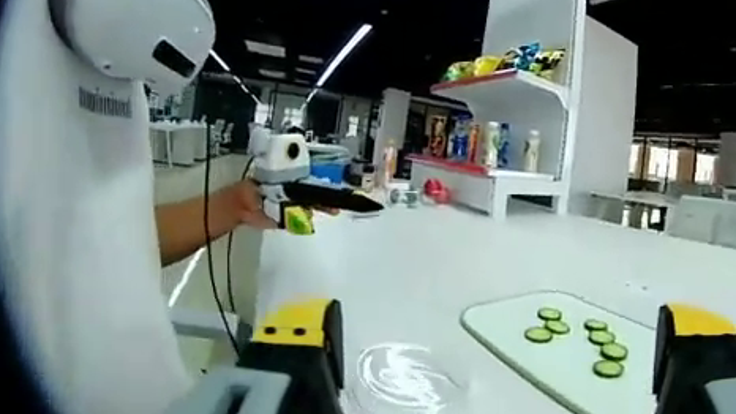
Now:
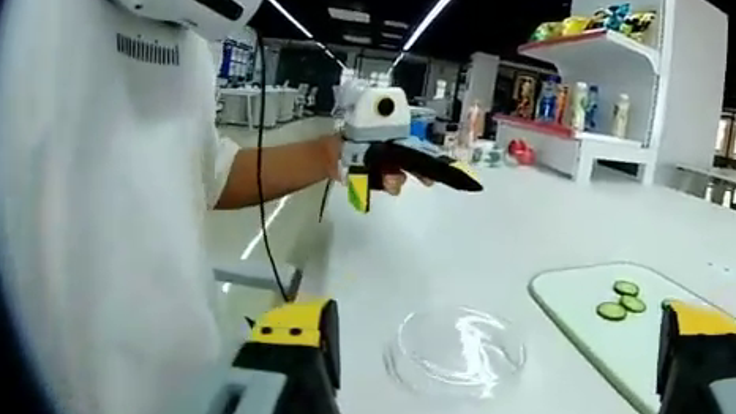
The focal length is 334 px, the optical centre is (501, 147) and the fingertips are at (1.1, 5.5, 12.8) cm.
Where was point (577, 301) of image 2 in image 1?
[506, 328]
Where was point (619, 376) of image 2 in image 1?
[561, 393]
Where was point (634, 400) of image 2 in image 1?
out of view
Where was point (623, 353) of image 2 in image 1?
[556, 371]
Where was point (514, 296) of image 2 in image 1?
[447, 329]
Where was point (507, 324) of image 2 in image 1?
[443, 354]
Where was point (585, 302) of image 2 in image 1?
[513, 329]
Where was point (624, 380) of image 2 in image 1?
[566, 395]
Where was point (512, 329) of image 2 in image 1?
[452, 357]
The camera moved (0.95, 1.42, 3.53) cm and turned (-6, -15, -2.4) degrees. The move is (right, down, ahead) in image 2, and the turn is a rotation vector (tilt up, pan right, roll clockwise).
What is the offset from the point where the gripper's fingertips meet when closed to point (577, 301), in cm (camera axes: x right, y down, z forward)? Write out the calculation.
Same point in image 1: (506, 328)
Lens distortion: too large to triangulate
Depth ≈ 32.9 cm
Right of the camera ≈ 8.3 cm
Down from the camera ≈ 16.7 cm
Offset = (right, down, depth) - fingertips = (8.3, 16.7, 32.9) - (1.1, 5.5, 12.8) = (7.2, 11.2, 20.1) cm
Between the fingers? no
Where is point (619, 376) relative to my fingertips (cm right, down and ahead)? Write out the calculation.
Same point in image 1: (561, 393)
Lens distortion: too large to triangulate
Depth ≈ 20.8 cm
Right of the camera ≈ 9.5 cm
Down from the camera ≈ 18.4 cm
Offset = (right, down, depth) - fingertips = (9.5, 18.4, 20.8) - (1.1, 5.5, 12.8) = (8.4, 12.9, 8.0) cm
Between the fingers? no
